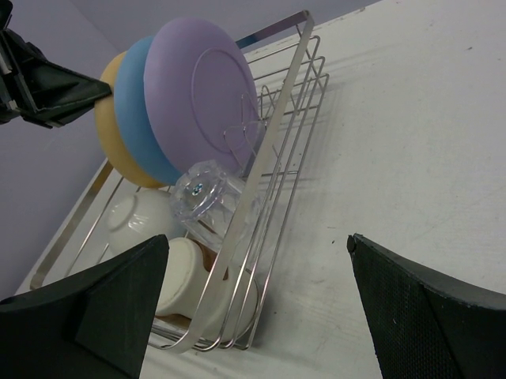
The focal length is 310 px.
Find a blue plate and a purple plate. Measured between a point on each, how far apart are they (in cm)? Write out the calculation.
Blue plate: at (132, 120), depth ≈ 33.6 cm
Purple plate: at (198, 74), depth ≈ 33.0 cm
Offset in the image plane ≈ 8.7 cm
Depth offset = 33.6 − 33.0 = 0.6 cm
Total distance = √(offset in the image plane² + depth offset²) = √(8.7² + 0.6²) = 8.7 cm
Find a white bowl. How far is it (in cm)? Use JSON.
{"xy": [143, 216], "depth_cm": 38.4}
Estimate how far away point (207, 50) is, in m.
0.339
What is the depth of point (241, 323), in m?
0.263
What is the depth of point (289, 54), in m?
0.582
